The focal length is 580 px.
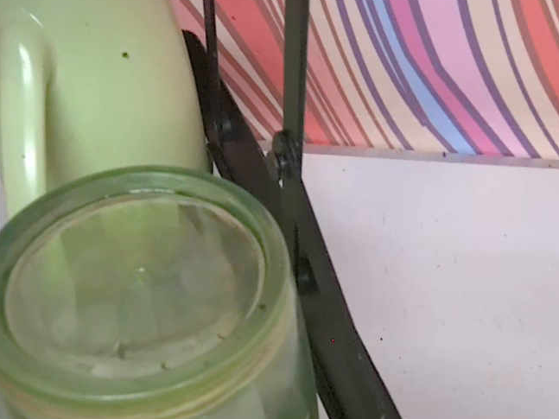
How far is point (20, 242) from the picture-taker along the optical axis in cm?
12.4

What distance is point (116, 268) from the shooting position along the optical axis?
0.12 m

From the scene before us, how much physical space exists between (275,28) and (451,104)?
117 millimetres

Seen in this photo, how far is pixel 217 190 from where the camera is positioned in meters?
0.13

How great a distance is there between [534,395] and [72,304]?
19.5 centimetres

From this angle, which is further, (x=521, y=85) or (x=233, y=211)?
(x=521, y=85)

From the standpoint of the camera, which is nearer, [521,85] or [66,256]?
[66,256]

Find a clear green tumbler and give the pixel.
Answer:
(132, 309)

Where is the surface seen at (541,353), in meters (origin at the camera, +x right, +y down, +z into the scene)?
(0.117, 0.060, 0.245)

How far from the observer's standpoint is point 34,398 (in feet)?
0.33

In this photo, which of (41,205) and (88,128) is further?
(88,128)

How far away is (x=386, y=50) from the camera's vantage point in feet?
1.19

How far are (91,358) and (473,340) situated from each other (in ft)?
0.63

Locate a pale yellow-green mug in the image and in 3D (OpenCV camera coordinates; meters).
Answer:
(87, 76), at (-0.059, -0.037, 0.193)

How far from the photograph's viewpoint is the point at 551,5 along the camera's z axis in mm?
340

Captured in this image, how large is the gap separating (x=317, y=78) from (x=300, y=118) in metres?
0.22

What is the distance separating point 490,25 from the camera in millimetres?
349

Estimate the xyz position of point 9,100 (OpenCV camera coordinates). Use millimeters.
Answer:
(-80, -28, 186)

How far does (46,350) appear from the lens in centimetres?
10.5
